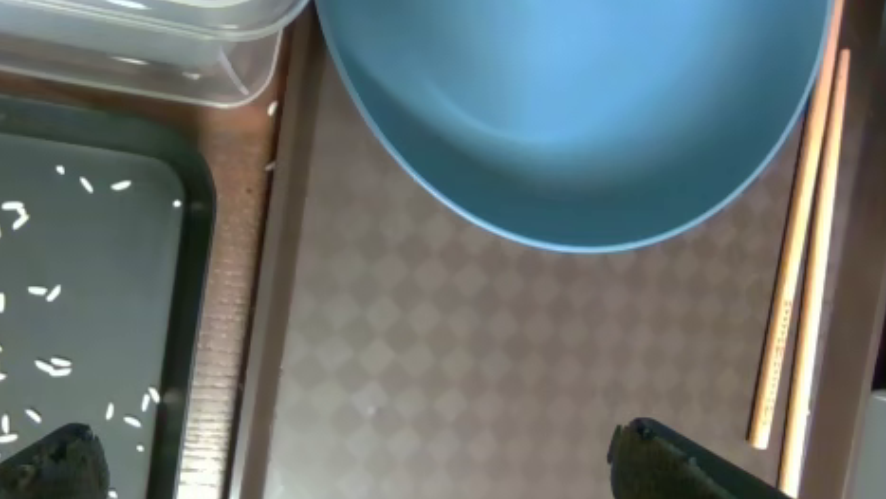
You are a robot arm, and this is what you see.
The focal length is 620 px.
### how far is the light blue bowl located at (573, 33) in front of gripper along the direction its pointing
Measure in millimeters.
203 millimetres

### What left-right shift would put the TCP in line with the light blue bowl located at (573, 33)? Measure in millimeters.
94 millimetres right

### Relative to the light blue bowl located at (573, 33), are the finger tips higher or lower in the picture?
lower

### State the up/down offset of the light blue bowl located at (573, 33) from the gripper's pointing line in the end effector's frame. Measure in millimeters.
35 millimetres up

